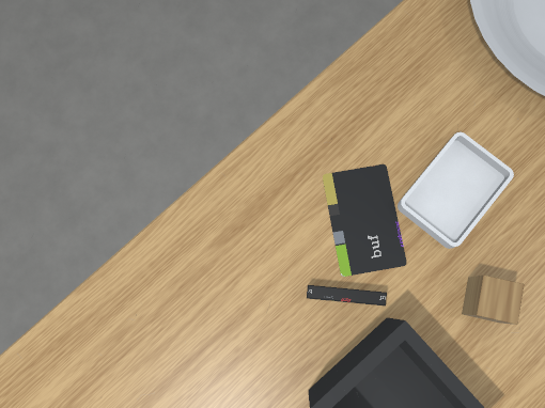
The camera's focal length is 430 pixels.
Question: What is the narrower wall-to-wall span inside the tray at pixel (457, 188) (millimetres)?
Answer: Around 51 mm

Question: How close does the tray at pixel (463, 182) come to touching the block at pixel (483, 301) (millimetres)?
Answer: Around 26 mm

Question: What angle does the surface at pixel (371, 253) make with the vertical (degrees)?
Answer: Around 90°

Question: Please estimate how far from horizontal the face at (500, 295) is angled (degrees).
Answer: Around 0°

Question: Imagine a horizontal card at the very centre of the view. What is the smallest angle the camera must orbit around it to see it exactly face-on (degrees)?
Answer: Around 14°

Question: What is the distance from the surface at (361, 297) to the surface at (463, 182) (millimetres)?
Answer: Around 128 mm

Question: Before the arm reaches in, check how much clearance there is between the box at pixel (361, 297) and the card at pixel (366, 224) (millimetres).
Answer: Around 10 mm

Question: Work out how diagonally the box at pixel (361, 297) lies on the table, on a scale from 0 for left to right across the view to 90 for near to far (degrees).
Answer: Around 6°

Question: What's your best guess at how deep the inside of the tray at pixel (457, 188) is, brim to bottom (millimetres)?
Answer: Around 9 mm

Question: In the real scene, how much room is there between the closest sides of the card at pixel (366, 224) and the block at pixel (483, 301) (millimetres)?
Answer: Around 50 mm

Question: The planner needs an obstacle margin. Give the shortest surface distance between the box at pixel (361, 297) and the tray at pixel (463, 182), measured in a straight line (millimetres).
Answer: Around 61 mm

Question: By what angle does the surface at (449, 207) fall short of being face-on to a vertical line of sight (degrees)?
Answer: Around 0°

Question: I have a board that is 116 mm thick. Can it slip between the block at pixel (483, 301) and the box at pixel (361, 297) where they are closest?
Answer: No

